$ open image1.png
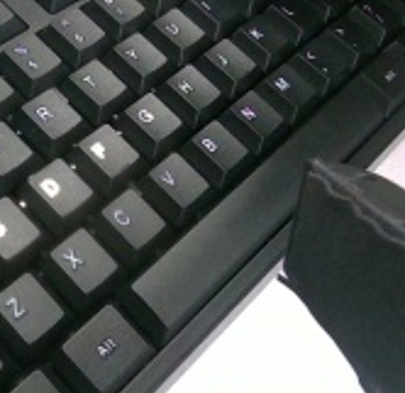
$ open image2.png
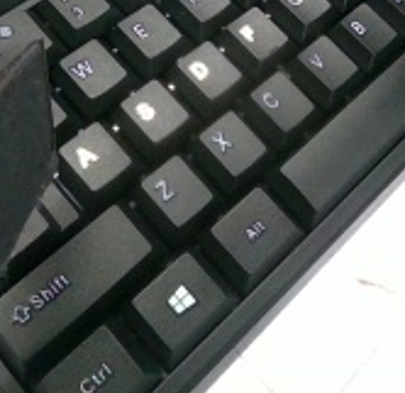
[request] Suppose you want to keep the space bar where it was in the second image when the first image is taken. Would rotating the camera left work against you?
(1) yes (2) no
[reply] 2
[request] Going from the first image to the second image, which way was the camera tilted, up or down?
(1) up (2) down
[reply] 2
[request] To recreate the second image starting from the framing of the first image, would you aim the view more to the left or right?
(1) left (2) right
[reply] 1
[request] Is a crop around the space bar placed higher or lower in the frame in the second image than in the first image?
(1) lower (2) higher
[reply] 2
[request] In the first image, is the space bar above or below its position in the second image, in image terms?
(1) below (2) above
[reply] 1
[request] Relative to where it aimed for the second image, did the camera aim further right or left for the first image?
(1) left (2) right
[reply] 2
